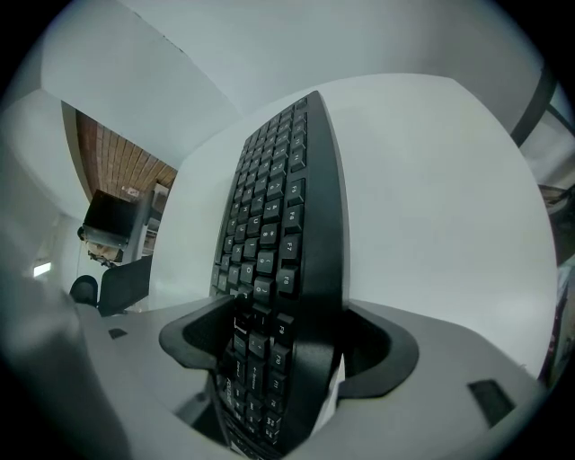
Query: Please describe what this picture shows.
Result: A wide-angle view shows a gripper with its two jaws on either side of a black keyboard at a white table, with other furnishings visible in the background.
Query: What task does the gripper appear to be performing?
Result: Grasping a keyboard
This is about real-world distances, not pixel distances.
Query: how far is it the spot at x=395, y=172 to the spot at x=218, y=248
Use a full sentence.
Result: The 3D distance between the spot at x=395, y=172 and the spot at x=218, y=248 comes to 191 millimetres.
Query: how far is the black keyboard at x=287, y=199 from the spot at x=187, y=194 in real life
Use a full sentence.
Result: The black keyboard at x=287, y=199 lies at a distance from the spot at x=187, y=194 of about 294 millimetres.
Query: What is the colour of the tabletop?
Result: White
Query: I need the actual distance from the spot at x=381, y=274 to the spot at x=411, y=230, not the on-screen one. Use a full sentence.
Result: A string stretched from the spot at x=381, y=274 to the spot at x=411, y=230 would measure 41 millimetres.
